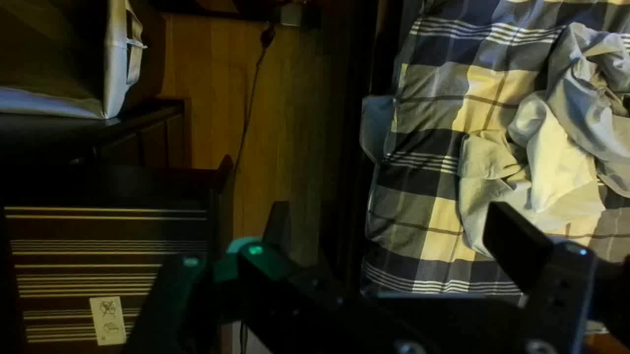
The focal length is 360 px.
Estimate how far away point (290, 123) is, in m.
1.380
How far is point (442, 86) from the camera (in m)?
0.800
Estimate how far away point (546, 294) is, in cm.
8.7
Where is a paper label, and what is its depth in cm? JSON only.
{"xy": [106, 306], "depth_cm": 64.4}
